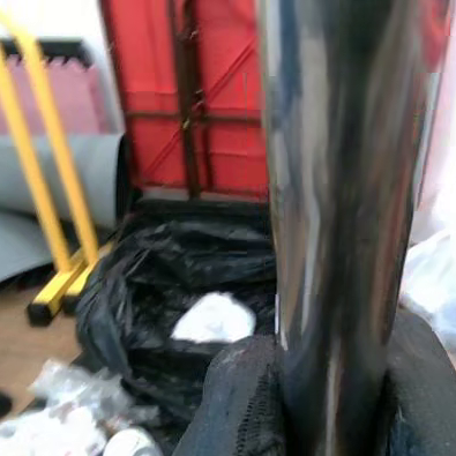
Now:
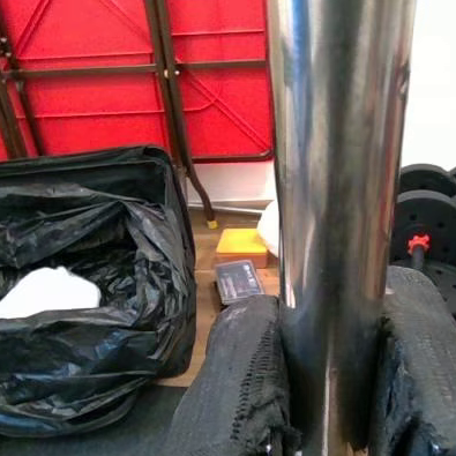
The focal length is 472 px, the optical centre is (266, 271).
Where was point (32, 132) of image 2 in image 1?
[207, 163]
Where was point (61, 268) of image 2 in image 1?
[226, 294]
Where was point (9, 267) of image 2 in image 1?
[185, 286]
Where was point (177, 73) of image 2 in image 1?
hidden
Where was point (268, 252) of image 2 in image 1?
hidden
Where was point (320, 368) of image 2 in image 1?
on the gripper
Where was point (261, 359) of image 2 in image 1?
on the gripper
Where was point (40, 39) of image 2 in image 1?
[228, 92]
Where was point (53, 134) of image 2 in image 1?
[224, 167]
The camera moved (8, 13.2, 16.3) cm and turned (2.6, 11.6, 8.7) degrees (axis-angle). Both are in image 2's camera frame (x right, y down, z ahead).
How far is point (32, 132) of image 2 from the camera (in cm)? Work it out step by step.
Match in image 1: (207, 163)
Lens distortion: small
Corrected for the turn = (207, 163) rotated by (-2.6, -11.6, -8.7) degrees = (92, 198)
Parallax in y = 198 − 132 = 66 px
Pixels from centre = 198 − 271 = -73 px
Depth = (focal length × move down − pixels from centre × move ahead) / parallax = (472 × 13.2 − (-73) × 16.3) / 66 = (6230.4 − (-1189.9)) / 66 = 7420.3 / 66 = 112.4 cm
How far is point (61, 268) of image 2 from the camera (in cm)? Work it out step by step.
Match in image 1: (226, 294)
Lens distortion: small
Corrected for the turn = (226, 294) rotated by (-2.6, -11.6, -8.7) degrees = (133, 330)
Parallax in x = 133 − 61 = 72 px
Pixels from centre = 133 − 266 = -133 px
Depth = (focal length × move right − pixels from centre × move ahead) / parallax = (472 × 8 − (-133) × 16.3) / 72 = (3776 − (-2167.9)) / 72 = 5943.9 / 72 = 82.6 cm
